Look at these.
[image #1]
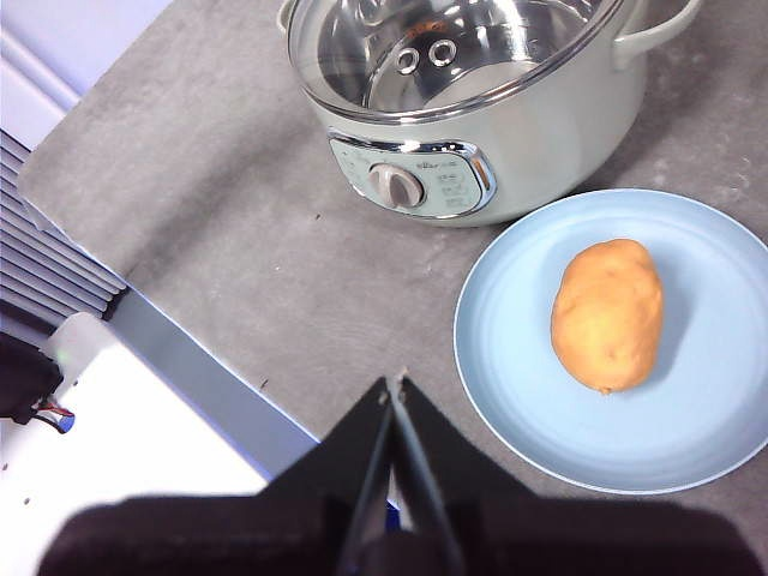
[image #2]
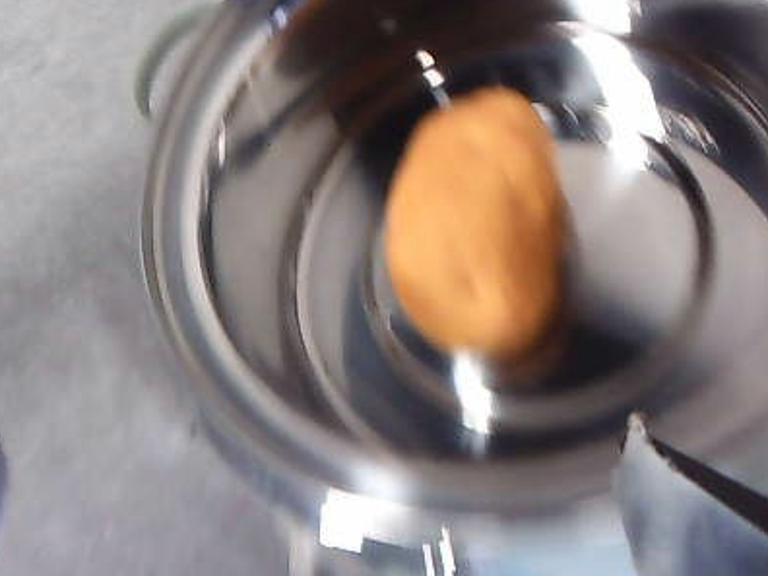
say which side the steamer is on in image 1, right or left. right
